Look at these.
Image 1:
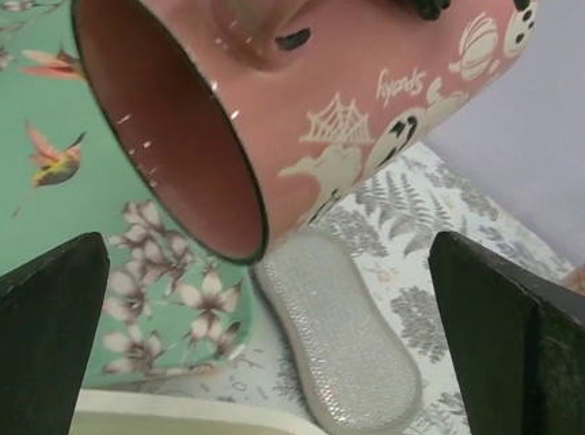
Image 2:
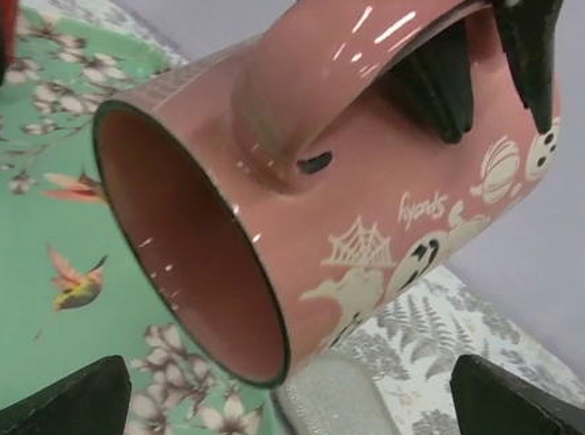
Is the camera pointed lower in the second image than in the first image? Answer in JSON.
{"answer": "no"}
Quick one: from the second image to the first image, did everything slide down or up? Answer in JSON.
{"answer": "up"}
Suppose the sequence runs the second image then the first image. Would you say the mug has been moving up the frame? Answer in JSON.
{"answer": "yes"}
